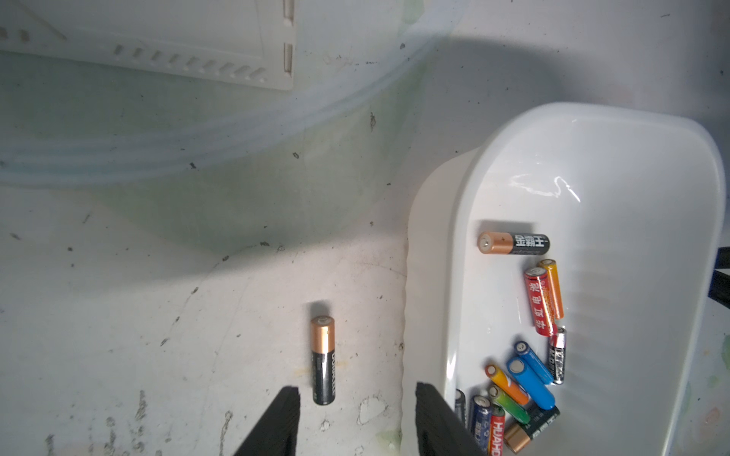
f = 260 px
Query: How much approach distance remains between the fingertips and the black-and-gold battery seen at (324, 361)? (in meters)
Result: Around 0.04 m to go.
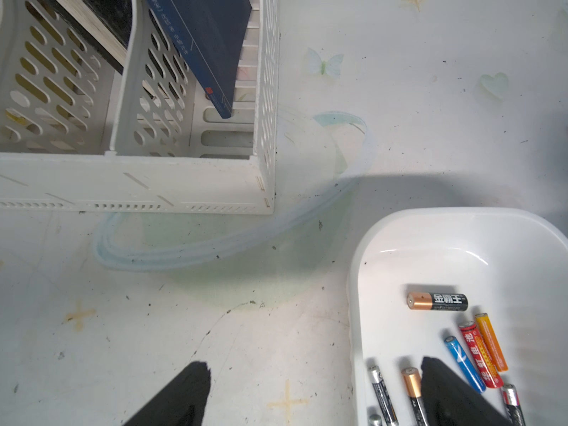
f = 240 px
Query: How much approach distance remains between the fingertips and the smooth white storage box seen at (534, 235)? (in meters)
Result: Around 0.09 m to go.
